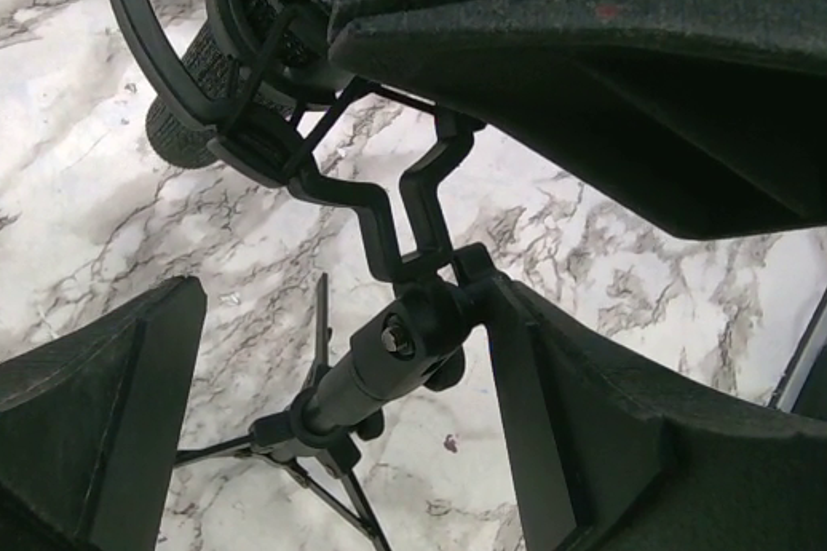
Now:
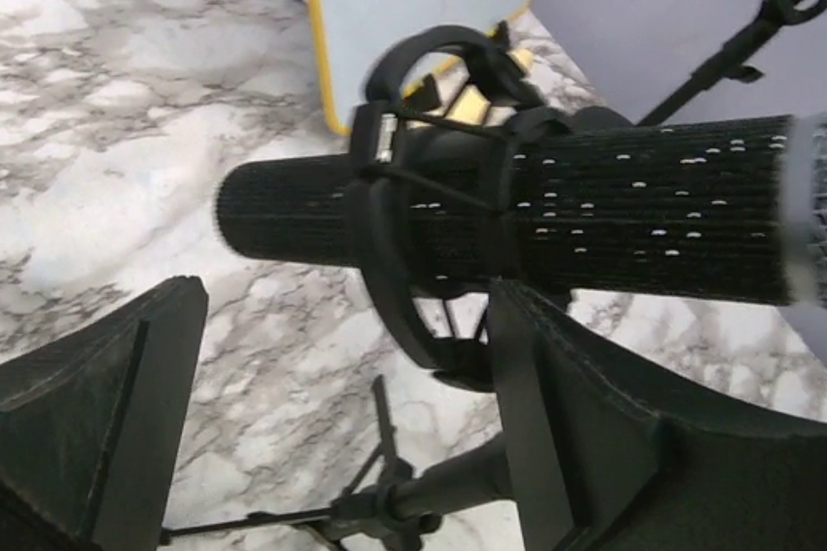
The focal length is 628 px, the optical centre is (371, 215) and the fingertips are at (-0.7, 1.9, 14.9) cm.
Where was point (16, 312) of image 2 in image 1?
out of view
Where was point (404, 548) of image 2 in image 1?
[339, 463]
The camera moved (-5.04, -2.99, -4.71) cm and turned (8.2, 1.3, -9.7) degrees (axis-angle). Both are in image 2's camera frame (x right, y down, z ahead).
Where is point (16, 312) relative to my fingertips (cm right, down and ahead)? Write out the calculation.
In image 1: out of view, so can't triangulate
Depth by eye ≈ 32.8 cm
Right of the camera ≈ -18.7 cm
Down from the camera ≈ 5.1 cm
From the fingertips = (right, down, depth) - fingertips = (-18.7, 5.1, 32.8) - (-0.7, 1.9, 14.9) = (-18.0, 3.2, 17.9) cm
If I closed now, would that point be between the fingertips? no
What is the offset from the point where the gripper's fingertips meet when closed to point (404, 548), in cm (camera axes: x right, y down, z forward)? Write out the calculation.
In image 1: (339, 463)
Lens distortion: small
Without the rotation = (339, 463) rotated by (-8.2, -1.3, 9.7) degrees = (270, 563)
Parallax in x = 270 - 404 = -134 px
Pixels from centre = 270 - 371 = -101 px
Depth = (focal length · move right - pixels from centre · move ahead) / parallax = (628 · (-5.04) - (-101) · (-4.71)) / (-134) = (-3165.12 - 475.71) / (-134) = -3640.83 / (-134) = 27.2 cm
Right of the camera ≈ 1.5 cm
Down from the camera ≈ 14.6 cm
From the fingertips = (right, down, depth) - fingertips = (1.5, 14.6, 27.2) - (-0.7, 1.9, 14.9) = (2.2, 12.7, 12.3) cm
If I closed now, would that point be between the fingertips? no
